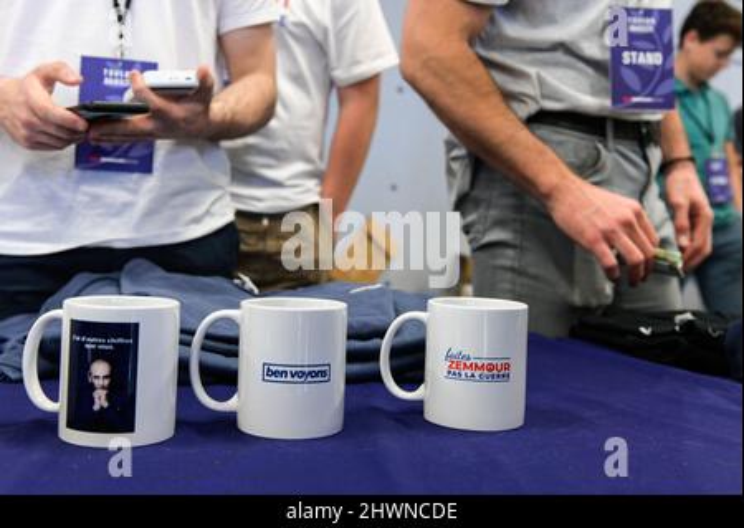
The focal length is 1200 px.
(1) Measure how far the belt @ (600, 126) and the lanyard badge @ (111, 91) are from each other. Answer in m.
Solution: 0.73 m.
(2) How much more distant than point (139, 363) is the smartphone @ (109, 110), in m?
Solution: 0.29 m.
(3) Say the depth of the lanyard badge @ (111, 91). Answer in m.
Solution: 1.59 m.
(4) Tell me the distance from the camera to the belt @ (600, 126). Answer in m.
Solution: 1.81 m.
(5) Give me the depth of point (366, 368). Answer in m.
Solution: 1.40 m.
